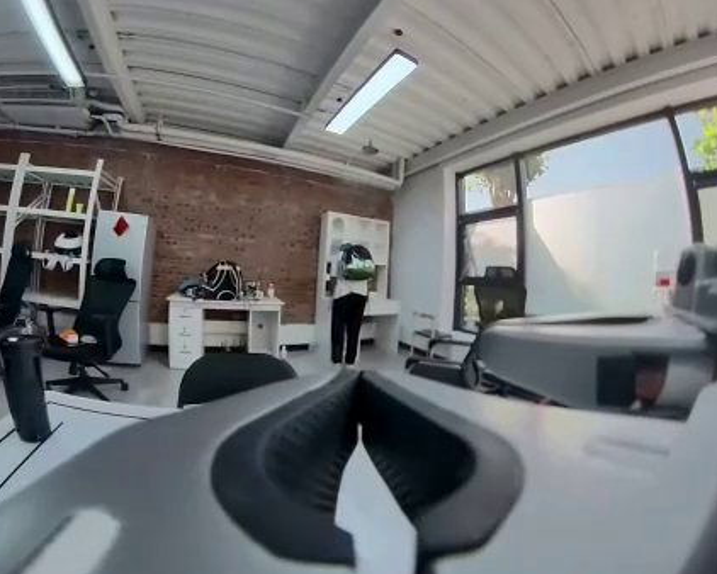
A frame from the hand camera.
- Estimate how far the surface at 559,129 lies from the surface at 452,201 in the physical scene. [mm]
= 1587
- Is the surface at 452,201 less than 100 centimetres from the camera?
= no
